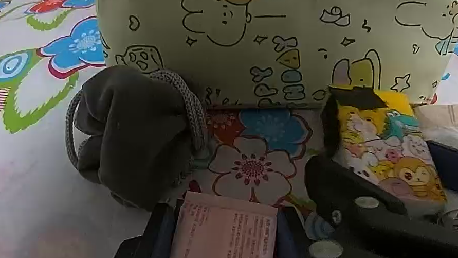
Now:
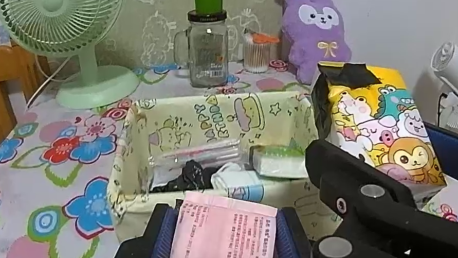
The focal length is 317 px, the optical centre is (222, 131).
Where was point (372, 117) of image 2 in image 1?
moved
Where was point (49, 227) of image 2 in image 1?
[14, 71]
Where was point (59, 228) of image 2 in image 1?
[27, 70]
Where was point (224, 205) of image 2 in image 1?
moved
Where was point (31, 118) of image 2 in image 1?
out of view
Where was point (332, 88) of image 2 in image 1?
moved
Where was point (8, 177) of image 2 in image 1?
out of view
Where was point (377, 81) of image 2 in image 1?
moved
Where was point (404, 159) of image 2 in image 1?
moved
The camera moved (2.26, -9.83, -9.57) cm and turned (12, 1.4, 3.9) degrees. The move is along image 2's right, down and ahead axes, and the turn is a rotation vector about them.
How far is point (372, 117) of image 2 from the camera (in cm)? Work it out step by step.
Match in image 1: it moved, so can't triangulate
Depth by eye ≈ 12.7 cm
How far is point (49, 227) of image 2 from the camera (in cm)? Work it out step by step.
Match in image 1: (14, 71)
Lens distortion: too large to triangulate
Depth by eye ≈ 30.1 cm
